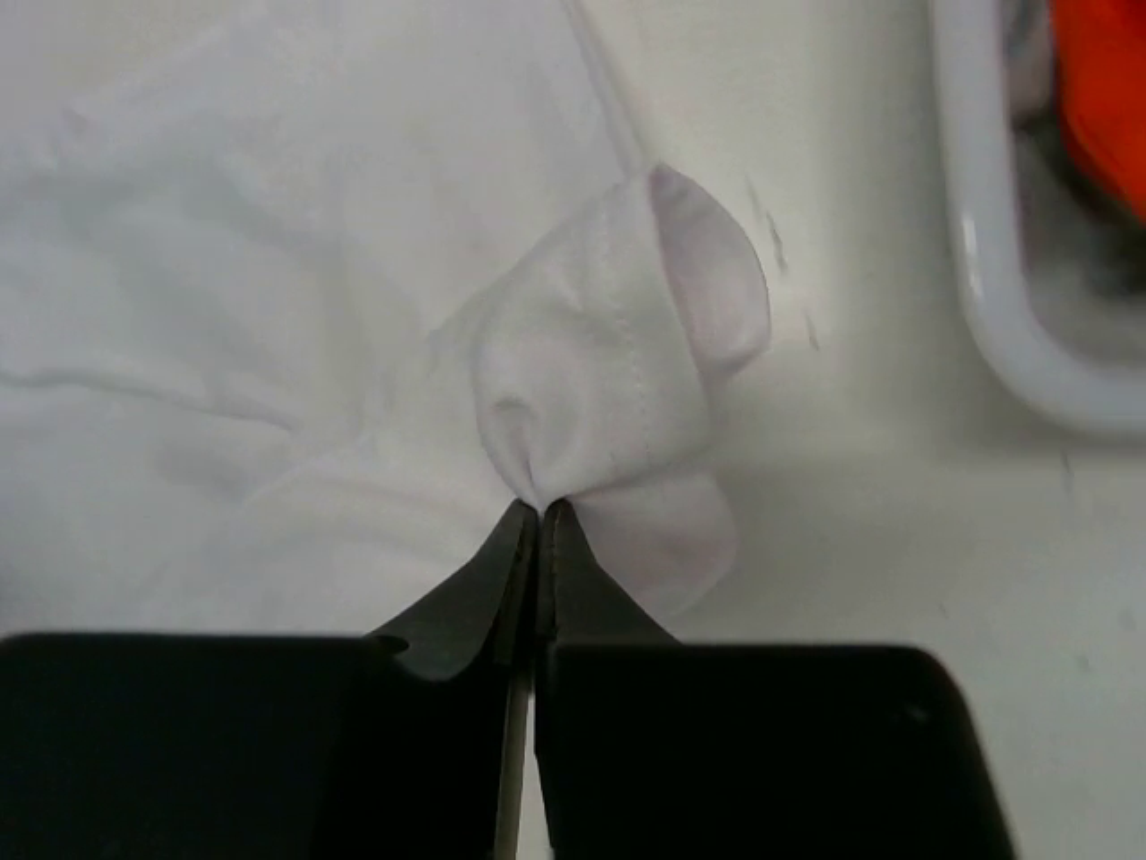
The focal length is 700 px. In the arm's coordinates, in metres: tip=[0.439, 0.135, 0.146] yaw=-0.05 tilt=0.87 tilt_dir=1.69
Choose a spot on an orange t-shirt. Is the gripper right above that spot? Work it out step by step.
Orange t-shirt: at (1100, 34)
Going straight down, the gripper lands at: (622, 471)
Error right in the image ≈ 0.147 m
Error up in the image ≈ 0.136 m
Image right, in the arm's axes = (cos(yaw), sin(yaw)) = (cos(-0.05), sin(-0.05)) = (0.999, -0.050)
Image up, in the arm's axes = (-sin(yaw), cos(yaw)) = (0.050, 0.999)
Move = error right · image right + error up · image up = 0.147 · (0.999, -0.050) + 0.136 · (0.050, 0.999) = (0.154, 0.129) m
Goal = tip + move = (0.439, 0.135) + (0.154, 0.129) = (0.593, 0.264) m
Length of the move = √(0.154² + 0.129²) = 0.201 m
Lined up (within 0.02 m)? 0.201 ≥ 0.02, so no
